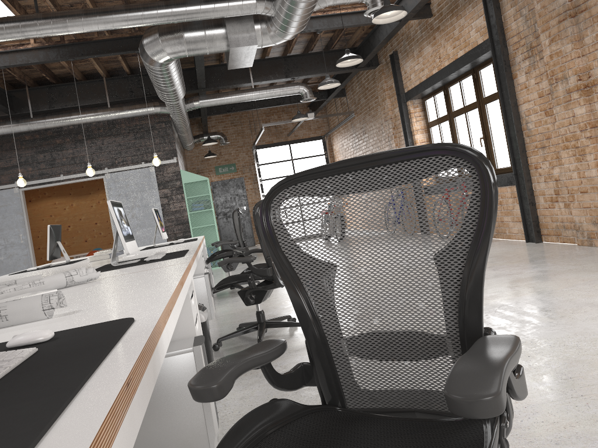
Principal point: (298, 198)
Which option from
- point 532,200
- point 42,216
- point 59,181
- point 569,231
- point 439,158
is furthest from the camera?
point 42,216

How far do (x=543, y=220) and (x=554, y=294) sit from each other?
2.80 meters

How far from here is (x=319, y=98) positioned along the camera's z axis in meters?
13.5

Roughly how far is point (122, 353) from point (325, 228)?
55cm

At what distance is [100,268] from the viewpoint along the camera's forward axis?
393 centimetres

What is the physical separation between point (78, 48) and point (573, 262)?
6.82 m

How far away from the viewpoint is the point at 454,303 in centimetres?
112

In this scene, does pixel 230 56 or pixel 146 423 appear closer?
pixel 146 423

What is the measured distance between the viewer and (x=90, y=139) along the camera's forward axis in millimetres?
10116

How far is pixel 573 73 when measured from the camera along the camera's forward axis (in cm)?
539

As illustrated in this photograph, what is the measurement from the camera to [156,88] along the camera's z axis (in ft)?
25.8

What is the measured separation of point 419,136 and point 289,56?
3112 millimetres

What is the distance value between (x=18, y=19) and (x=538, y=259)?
5846mm

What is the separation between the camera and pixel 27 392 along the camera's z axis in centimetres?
81

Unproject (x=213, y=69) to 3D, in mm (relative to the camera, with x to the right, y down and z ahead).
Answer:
(-1711, -2577, 10344)

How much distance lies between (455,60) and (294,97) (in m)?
6.18

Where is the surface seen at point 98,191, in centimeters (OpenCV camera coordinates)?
(-578, -18, 1491)

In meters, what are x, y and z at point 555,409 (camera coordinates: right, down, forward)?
(1.03, 0.85, 2.09)

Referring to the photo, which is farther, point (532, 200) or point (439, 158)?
point (532, 200)

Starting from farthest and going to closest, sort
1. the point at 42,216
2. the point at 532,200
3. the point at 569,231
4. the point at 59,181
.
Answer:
the point at 42,216, the point at 59,181, the point at 532,200, the point at 569,231

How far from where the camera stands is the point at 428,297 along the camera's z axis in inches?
45.6

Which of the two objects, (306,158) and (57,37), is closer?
(57,37)

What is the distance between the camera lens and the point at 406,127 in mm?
9933
